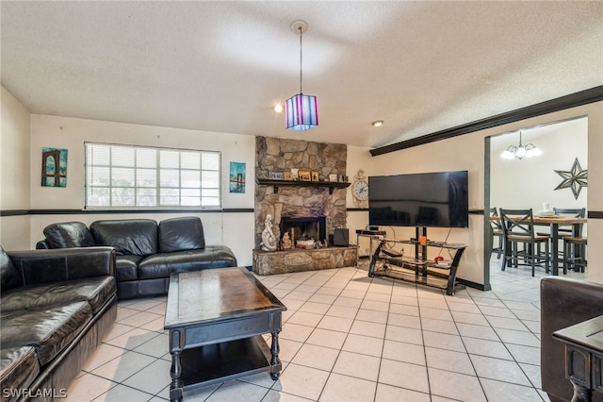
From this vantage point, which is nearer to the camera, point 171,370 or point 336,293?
point 171,370

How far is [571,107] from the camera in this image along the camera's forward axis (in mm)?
2646

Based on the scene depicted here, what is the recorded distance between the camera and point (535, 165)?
5598 millimetres

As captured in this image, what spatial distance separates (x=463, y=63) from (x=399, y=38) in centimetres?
78

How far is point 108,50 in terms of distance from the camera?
2.23 meters

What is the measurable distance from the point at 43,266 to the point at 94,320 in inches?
29.2

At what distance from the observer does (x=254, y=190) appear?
14.8ft

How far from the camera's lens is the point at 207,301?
5.75ft

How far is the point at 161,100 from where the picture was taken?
3.14 meters

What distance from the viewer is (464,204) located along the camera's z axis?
3.44 metres

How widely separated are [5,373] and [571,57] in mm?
4126

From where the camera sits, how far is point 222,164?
4.33m

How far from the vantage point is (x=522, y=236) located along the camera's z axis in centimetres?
435

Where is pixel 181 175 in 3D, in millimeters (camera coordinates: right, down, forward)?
(-1900, -395, 4148)

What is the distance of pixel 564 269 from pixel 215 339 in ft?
17.2

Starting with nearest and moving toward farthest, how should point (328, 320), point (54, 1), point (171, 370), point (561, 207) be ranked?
point (171, 370), point (54, 1), point (328, 320), point (561, 207)

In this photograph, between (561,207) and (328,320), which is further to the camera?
(561,207)

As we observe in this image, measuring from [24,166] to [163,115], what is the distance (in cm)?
170

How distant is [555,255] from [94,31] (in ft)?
19.9

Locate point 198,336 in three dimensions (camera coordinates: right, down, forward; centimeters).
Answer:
(-58, 76, 148)

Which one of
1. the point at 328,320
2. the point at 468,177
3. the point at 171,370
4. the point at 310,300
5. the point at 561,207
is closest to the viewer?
the point at 171,370

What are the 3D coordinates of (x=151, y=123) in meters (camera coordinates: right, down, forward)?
(-2.19, -1.13, 3.82)

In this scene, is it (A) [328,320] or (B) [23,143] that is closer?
(A) [328,320]
